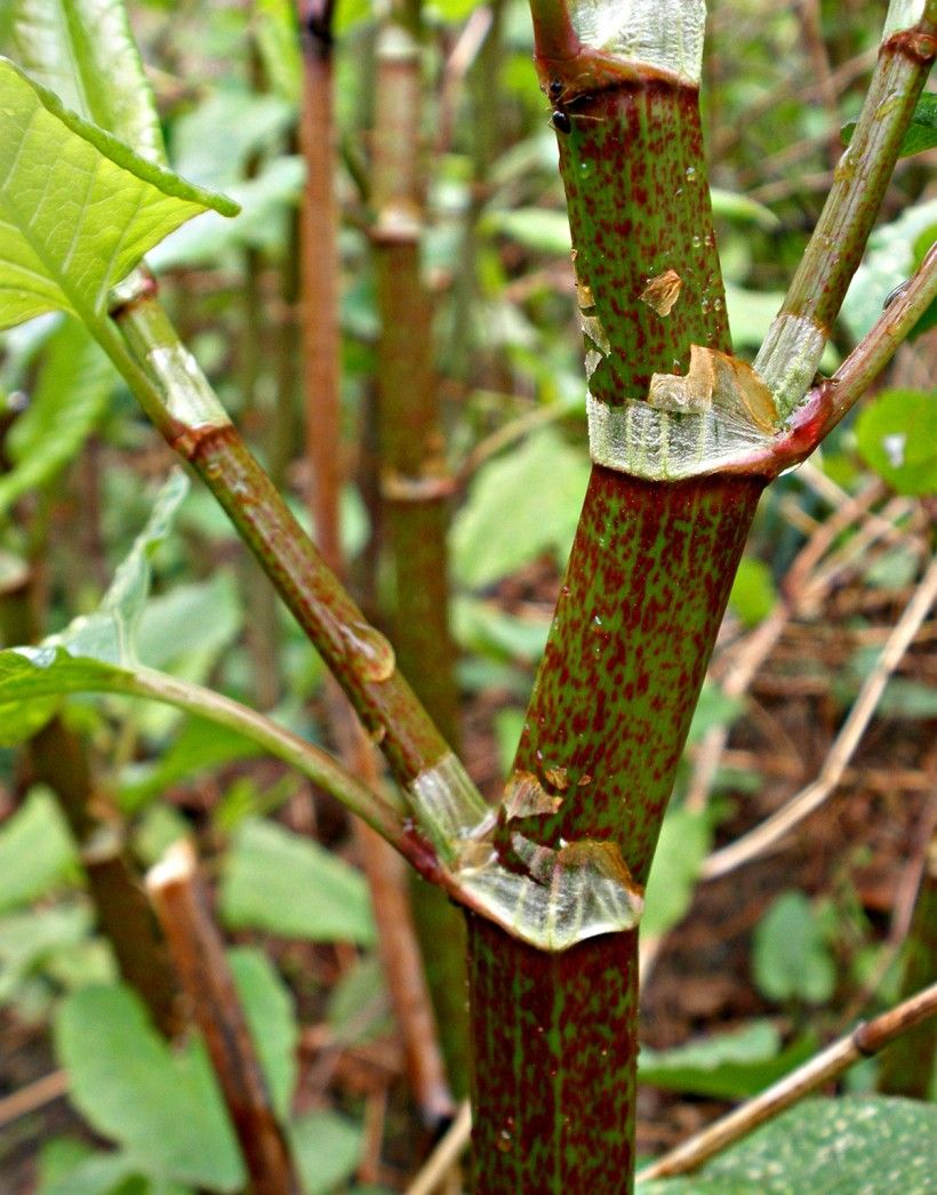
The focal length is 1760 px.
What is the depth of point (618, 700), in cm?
24.4
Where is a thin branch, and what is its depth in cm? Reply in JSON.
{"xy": [269, 527], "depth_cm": 26.0}
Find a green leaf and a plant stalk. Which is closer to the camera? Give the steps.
Green leaf: at (127, 590), depth ≈ 29.2 cm
Plant stalk: at (415, 481), depth ≈ 54.5 cm
Depths: 29.2 < 54.5
Closer: green leaf
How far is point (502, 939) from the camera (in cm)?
25.8
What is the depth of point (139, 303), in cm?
26.7
